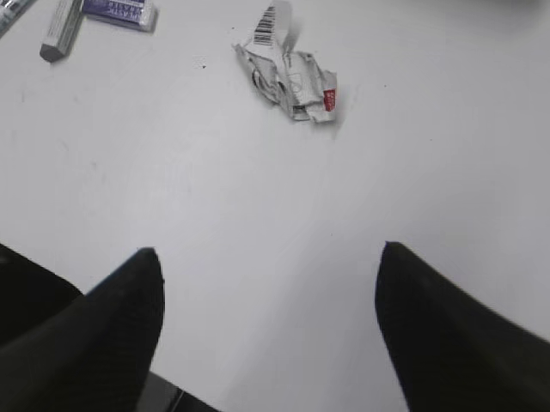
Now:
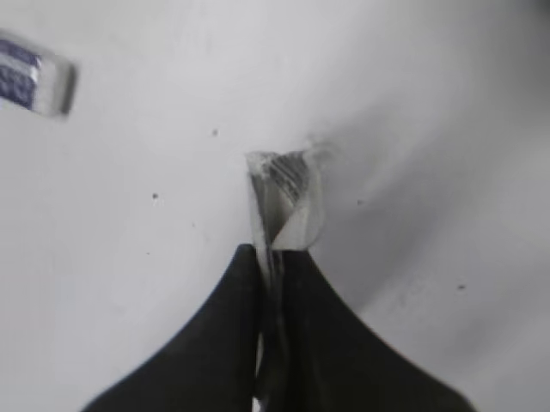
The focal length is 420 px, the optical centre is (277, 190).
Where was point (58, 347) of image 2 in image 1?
[145, 177]
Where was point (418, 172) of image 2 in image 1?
[350, 14]
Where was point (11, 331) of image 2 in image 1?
[111, 172]
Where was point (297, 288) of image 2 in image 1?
on the gripper
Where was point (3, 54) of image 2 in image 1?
out of view
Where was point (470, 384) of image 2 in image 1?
[418, 141]
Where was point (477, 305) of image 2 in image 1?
[405, 86]
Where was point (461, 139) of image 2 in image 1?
out of view
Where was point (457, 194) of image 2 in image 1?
[373, 22]
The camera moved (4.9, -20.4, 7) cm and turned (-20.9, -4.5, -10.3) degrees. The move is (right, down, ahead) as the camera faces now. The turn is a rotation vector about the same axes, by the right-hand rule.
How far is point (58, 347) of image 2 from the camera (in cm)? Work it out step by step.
Same point in image 1: (145, 177)
Lens distortion: small
Without the rotation = (145, 177) rotated by (20.9, 4.5, 10.3) degrees = (189, -6)
Parallax in y = -6 - 347 = -353 px
Pixels from centre = -6 - 190 = -196 px
Depth = (focal length × move down - pixels from centre × move ahead) / parallax = (420 × (-20.4) - (-196) × 7) / (-353) = (-8568 - (-1372)) / (-353) = -7196 / (-353) = 20.4 cm
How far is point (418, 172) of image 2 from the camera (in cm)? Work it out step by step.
Same point in image 1: (350, 14)
Lens distortion: small
Without the rotation = (350, 14) rotated by (20.9, 4.5, 10.3) degrees = (465, -190)
Parallax in y = -190 - 172 = -362 px
Pixels from centre = -190 - 190 = -380 px
Depth = (focal length × move down - pixels from centre × move ahead) / parallax = (420 × (-20.4) - (-380) × 7) / (-362) = (-8568 - (-2660)) / (-362) = -5908 / (-362) = 16.3 cm
